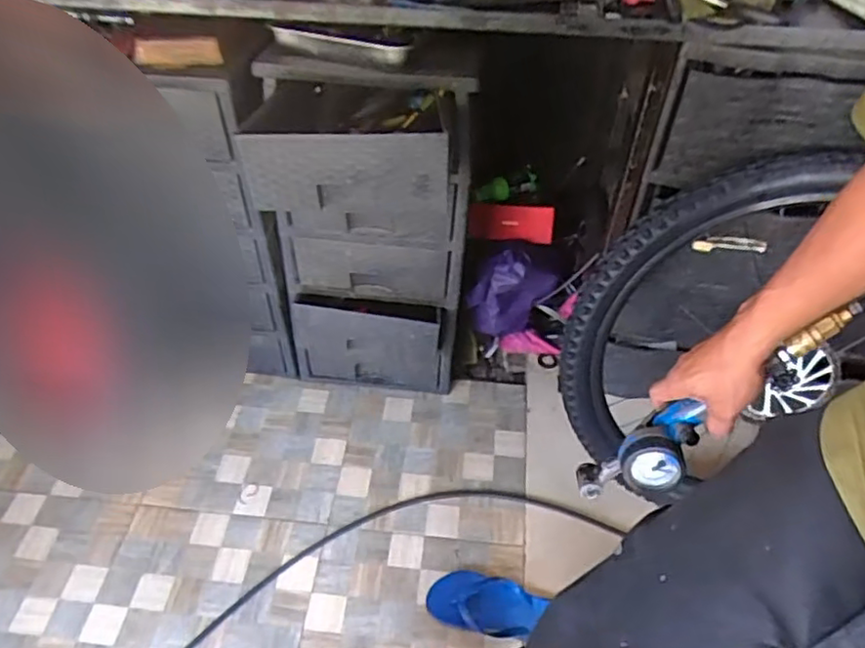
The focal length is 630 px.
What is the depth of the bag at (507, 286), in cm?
138.7
